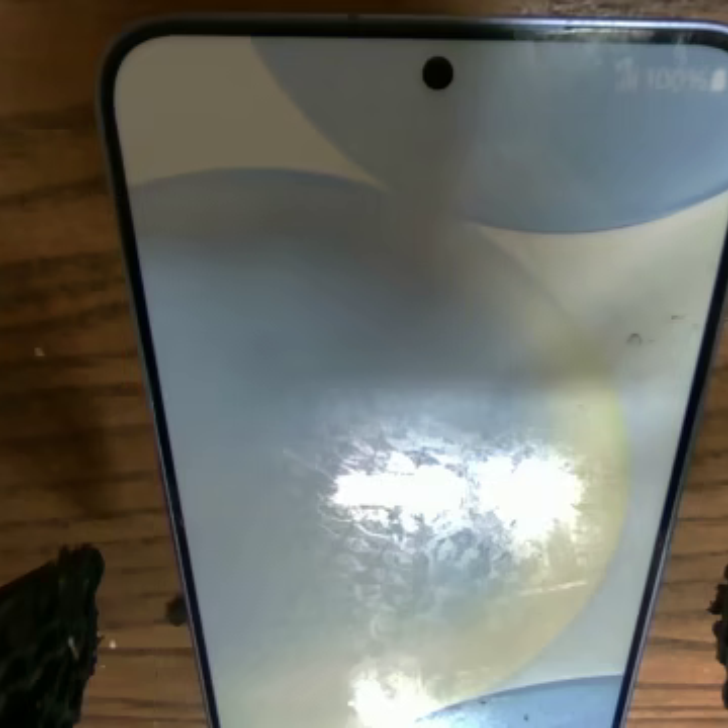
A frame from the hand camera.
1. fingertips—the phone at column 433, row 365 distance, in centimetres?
The phone at column 433, row 365 is 3.5 cm away.
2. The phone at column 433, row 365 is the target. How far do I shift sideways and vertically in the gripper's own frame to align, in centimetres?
Shift 0.3 cm to the right and 3.4 cm up.
